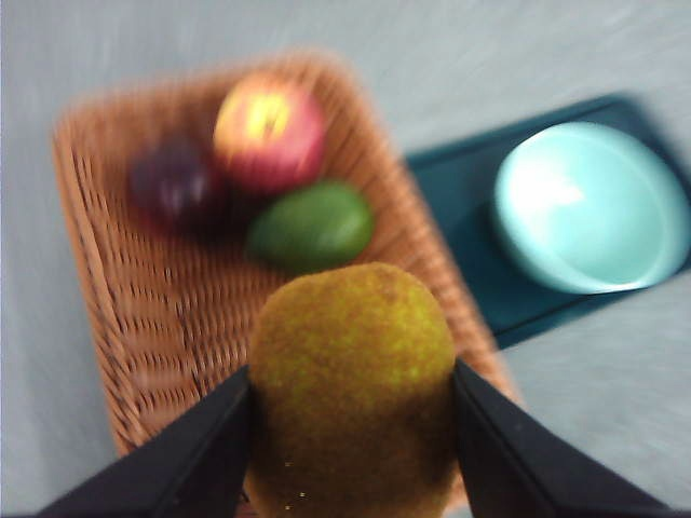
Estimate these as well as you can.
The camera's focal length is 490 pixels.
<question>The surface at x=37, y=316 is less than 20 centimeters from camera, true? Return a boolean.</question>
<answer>False</answer>
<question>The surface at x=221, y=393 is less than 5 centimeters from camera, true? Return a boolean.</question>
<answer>False</answer>
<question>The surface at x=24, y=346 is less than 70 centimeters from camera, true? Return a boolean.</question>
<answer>True</answer>
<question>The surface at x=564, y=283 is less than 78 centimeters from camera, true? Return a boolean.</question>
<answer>True</answer>
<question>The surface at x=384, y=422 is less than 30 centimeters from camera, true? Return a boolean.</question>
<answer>True</answer>
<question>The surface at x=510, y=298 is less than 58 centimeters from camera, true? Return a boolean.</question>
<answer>True</answer>
